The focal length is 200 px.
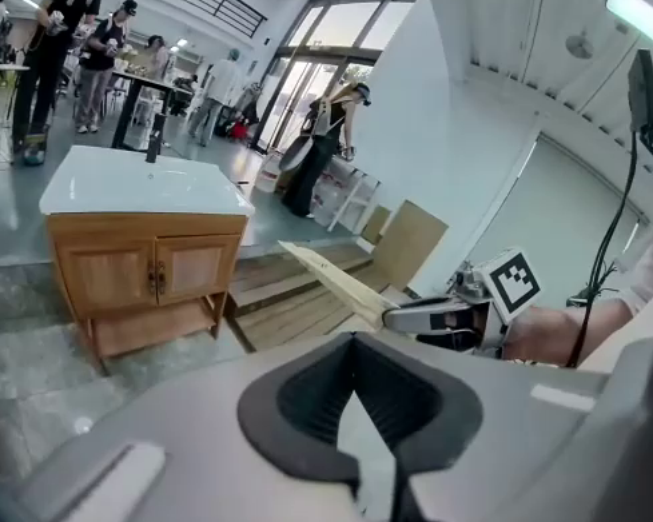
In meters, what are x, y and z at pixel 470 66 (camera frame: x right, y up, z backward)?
(1.676, 2.333, -1.369)

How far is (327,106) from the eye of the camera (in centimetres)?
158.2

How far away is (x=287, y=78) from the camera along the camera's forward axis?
3518 millimetres

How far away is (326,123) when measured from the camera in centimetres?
163.2

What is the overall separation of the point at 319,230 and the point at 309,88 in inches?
133.55

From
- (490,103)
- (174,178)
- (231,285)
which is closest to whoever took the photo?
(174,178)

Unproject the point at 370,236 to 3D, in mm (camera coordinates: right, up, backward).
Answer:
(566, 307, -2538)

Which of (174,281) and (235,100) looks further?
(235,100)

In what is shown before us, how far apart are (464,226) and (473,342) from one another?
7.235 ft

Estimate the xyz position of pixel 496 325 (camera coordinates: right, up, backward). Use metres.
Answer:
(0.181, -0.076, -0.172)

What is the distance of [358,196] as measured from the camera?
2.09 meters

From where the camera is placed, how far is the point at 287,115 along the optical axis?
3639mm

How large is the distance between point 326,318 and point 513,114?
2.82m

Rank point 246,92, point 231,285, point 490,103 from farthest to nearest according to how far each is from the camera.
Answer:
point 246,92, point 490,103, point 231,285

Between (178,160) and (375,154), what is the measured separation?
228.8 cm

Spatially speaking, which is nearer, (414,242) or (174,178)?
(174,178)

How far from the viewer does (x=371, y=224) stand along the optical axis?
2.51 meters

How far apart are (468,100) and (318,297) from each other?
269.2cm

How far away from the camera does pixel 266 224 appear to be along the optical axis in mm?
1683

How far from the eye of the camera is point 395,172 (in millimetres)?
2224

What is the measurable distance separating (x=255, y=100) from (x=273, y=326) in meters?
4.89

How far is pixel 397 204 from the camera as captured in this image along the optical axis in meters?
2.29

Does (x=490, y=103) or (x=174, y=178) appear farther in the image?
(x=490, y=103)
